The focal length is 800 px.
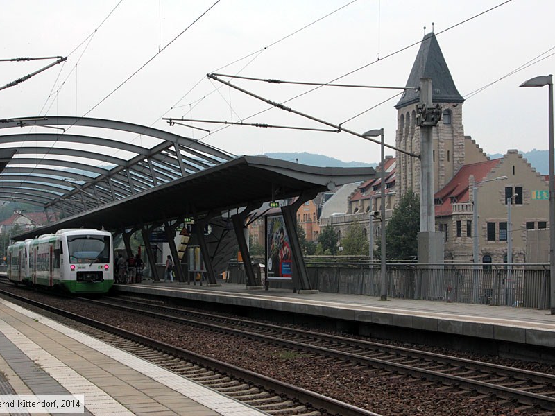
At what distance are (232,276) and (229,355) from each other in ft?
77.2

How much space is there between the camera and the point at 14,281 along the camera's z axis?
5557 centimetres

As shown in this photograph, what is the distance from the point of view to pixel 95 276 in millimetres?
35682

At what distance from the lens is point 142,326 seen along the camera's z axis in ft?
68.4

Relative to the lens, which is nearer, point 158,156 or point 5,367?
point 5,367

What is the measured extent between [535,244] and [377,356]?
643 inches

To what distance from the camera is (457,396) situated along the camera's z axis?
32.5 feet

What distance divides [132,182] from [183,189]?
19.3 m

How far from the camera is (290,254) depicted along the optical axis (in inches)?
1069

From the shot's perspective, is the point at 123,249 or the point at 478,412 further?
the point at 123,249

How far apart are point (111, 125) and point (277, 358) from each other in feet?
78.4

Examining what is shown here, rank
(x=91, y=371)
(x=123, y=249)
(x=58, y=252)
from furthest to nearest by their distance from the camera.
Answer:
(x=123, y=249), (x=58, y=252), (x=91, y=371)

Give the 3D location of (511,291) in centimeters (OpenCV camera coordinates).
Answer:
(552, 197, 1879)

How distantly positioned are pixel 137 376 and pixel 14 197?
191 feet

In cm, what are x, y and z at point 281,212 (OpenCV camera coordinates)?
(13, 15, 2634)

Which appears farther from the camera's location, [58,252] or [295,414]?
[58,252]

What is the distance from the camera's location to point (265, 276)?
2891 centimetres

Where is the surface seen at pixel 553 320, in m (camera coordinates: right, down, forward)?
(5.17, 2.11, 14.89)

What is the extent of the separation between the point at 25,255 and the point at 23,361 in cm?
3818

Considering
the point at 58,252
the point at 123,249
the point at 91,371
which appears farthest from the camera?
the point at 123,249

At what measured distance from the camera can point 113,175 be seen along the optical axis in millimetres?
47757

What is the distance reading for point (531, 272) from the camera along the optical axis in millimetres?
18210

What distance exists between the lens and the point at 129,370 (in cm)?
1090
